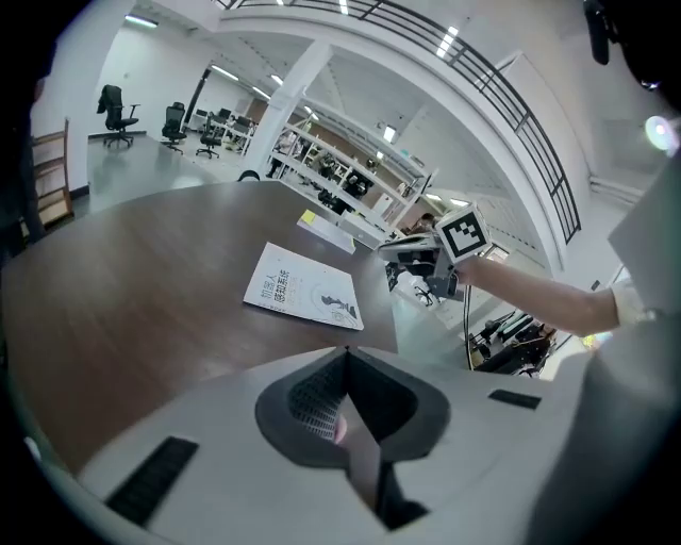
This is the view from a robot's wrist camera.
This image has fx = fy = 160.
So how far away from us is the spot at (418,127) in this picture? Report lengths in millimeters. Digits only. 2291
So how far away from us is the book near (300,296) in this picture? Report lengths in millimeters. Digits only. 342
So how far away from us is the spot at (261,150) in this picture? Report lengths in millimeters. Digits only. 1684
